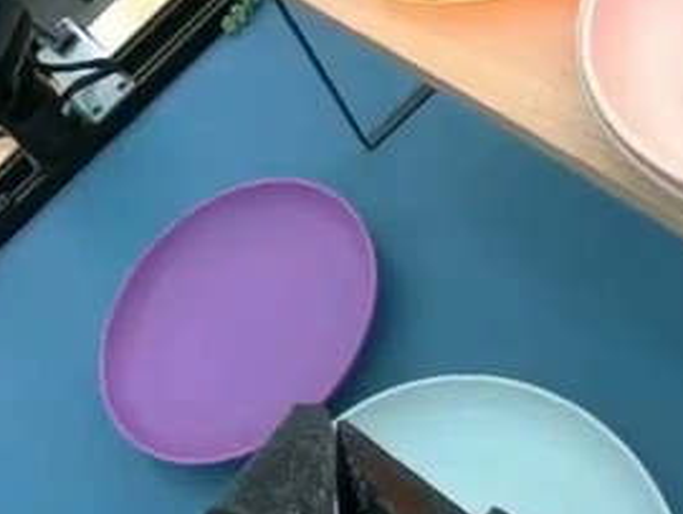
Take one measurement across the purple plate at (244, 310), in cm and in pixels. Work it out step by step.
True size ≈ 19.4 cm
Opposite edges: (109, 409), (366, 229)
Size in the image = √((366 - 109)² + (409 - 229)²) = 314 px
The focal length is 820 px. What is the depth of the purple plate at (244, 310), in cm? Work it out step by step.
Depth = focal length · true size / size in the image = 820 · 19.4 / 314 = 50.7 cm
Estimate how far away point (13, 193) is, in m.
0.713
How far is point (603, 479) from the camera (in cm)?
35.7
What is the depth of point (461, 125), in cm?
51.5
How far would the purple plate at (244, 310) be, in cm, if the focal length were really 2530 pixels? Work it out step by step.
Depth = focal length · true size / size in the image = 2530 · 19.4 / 314 = 156.3 cm
